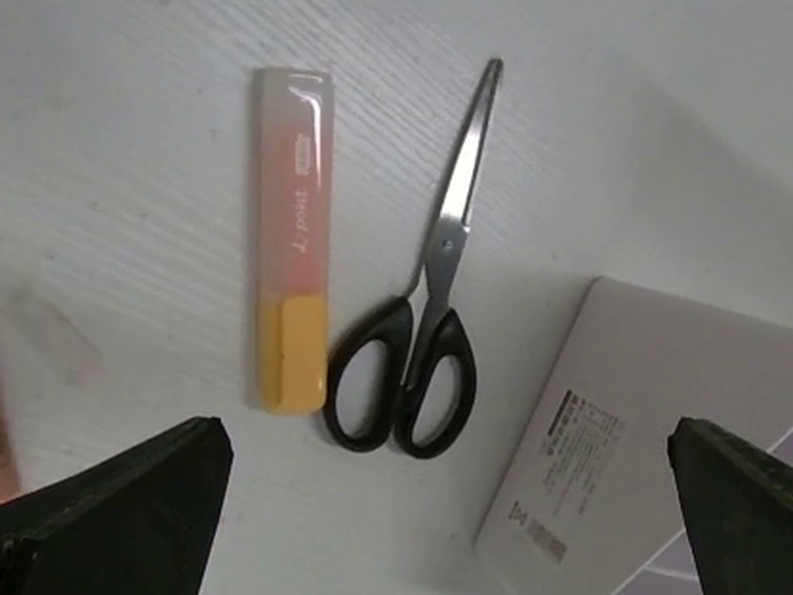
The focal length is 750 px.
Looking at the orange highlighter, how wide is it?
[A] 4.5cm
[B] 2.2cm
Answer: [B] 2.2cm
Tell me the actual length of the orange highlighter.
[A] 53.3cm
[B] 11.4cm
[C] 31.9cm
[D] 19.0cm
Answer: [B] 11.4cm
Let me check the distance from the black-handled scissors at column 410, row 359 to the orange highlighter at column 296, row 100.
[A] 10.4cm
[B] 22.8cm
Answer: [A] 10.4cm
